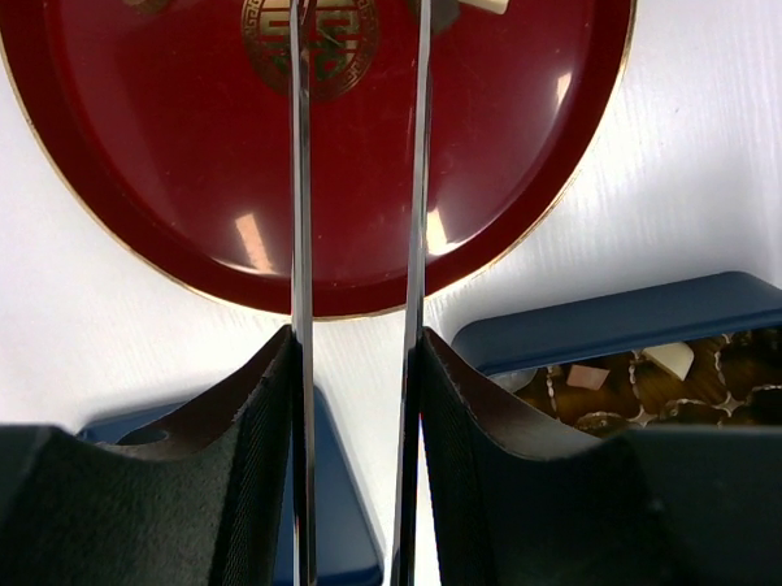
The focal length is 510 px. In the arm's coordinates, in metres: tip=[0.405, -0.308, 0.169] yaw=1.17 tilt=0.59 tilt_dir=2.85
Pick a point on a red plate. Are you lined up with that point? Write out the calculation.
Red plate: pixel (156, 111)
Where the gripper would land: (376, 233)
Error right in the image ≈ -0.121 m
Error up in the image ≈ 0.066 m
Image right, in the arm's axes = (cos(yaw), sin(yaw)) = (cos(1.17), sin(1.17)) = (0.390, 0.921)
Image up, in the arm's axes = (-sin(yaw), cos(yaw)) = (-0.921, 0.390)
Move = error right × image right + error up × image up = -0.121 × (0.390, 0.921) + 0.066 × (-0.921, 0.390) = (-0.108, -0.086) m
Goal = tip + move = (0.405, -0.308) + (-0.108, -0.086) = (0.297, -0.394) m
Distance to move = √((-0.108)² + (-0.086)²) = 0.138 m
Lined up (within 0.02 m)? 0.138 ≥ 0.02, so no
